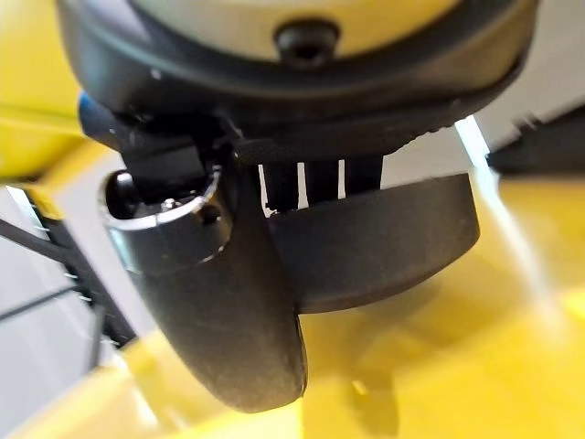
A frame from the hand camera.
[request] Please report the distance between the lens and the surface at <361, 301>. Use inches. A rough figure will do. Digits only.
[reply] 3
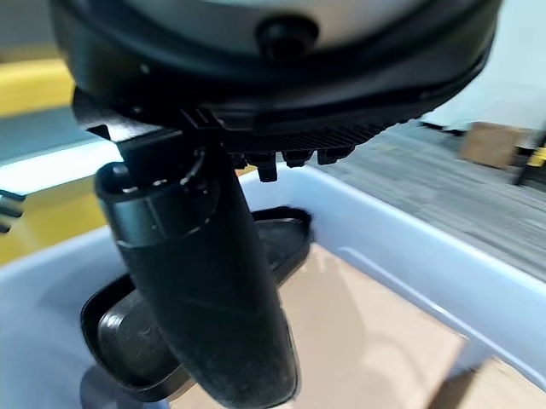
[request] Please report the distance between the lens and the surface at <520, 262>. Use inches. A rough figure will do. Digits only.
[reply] 34
